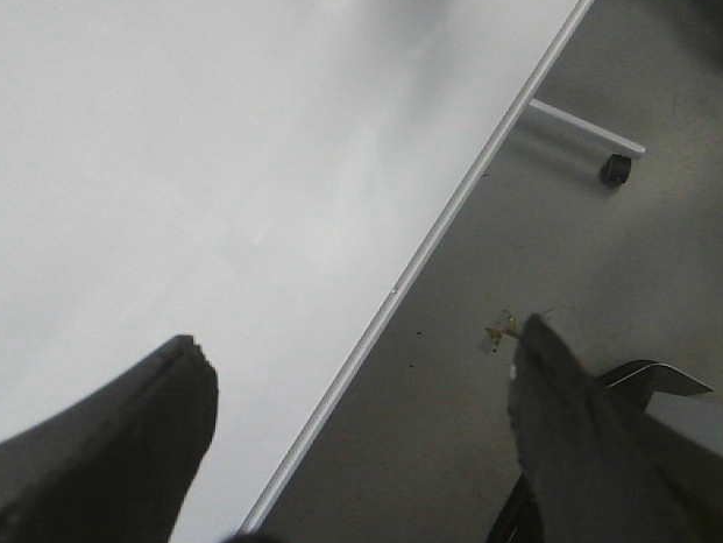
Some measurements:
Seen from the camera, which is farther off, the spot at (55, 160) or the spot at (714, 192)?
spot at (714, 192)
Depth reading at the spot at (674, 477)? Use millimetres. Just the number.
73
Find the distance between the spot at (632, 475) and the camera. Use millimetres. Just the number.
78
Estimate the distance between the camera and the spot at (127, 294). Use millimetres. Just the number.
347
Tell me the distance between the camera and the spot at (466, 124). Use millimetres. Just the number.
496
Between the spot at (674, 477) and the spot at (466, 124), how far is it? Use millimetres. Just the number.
454
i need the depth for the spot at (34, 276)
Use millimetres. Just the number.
323
